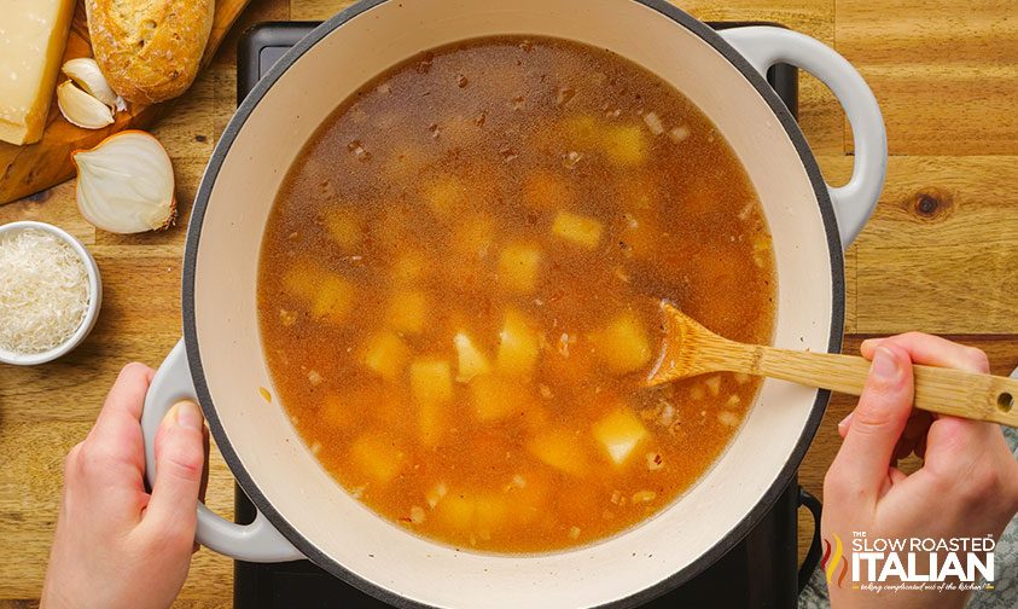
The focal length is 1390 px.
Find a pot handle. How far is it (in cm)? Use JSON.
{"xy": [851, 103], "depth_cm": 60.7}
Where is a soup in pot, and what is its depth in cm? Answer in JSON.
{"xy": [512, 291], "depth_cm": 66.6}
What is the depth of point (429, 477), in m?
0.675
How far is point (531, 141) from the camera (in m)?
0.664
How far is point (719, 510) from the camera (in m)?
0.658
